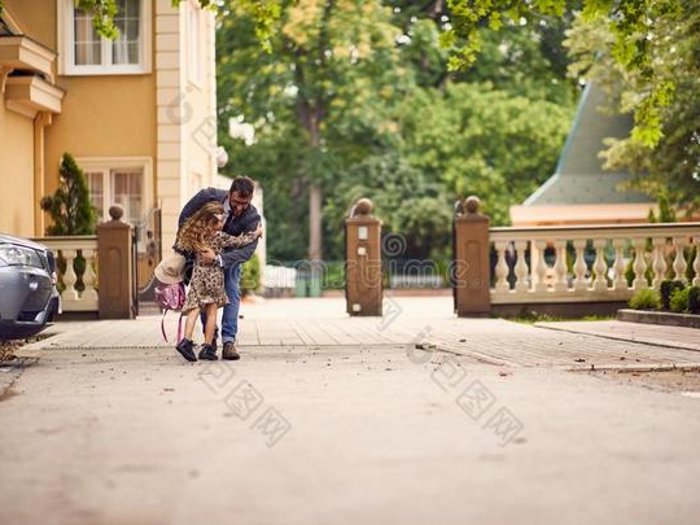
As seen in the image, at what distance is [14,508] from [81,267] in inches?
617

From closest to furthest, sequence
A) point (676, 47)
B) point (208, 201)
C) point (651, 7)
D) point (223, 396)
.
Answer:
point (223, 396), point (208, 201), point (651, 7), point (676, 47)

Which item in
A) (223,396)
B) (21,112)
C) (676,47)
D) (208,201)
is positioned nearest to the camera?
(223,396)

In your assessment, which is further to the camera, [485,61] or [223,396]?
[485,61]

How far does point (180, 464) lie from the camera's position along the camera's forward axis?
588 centimetres

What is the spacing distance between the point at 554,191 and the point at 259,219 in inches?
983

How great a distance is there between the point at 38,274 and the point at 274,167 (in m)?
36.7

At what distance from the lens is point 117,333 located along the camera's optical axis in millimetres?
15809

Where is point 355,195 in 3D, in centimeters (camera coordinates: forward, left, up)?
(4453, -19, 216)

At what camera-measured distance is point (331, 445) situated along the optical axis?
639cm

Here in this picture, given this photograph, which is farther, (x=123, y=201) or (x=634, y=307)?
(x=123, y=201)

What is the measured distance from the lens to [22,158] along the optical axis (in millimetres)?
23132

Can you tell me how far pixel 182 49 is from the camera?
24.9 m

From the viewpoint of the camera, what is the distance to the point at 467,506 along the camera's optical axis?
4937 mm

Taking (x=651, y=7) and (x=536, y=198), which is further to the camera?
(x=536, y=198)

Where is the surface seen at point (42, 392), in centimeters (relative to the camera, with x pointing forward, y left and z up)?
(900, 199, -84)

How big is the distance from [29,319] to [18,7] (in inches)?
576

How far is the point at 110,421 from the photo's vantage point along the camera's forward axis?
24.0 ft

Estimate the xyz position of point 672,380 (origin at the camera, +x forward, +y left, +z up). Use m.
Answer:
(9.49, -2.19, -0.80)

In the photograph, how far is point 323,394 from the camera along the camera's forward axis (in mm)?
8632

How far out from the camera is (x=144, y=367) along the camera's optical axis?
1096 centimetres

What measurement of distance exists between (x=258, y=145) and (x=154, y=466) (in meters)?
41.9

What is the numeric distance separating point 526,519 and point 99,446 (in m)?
2.46
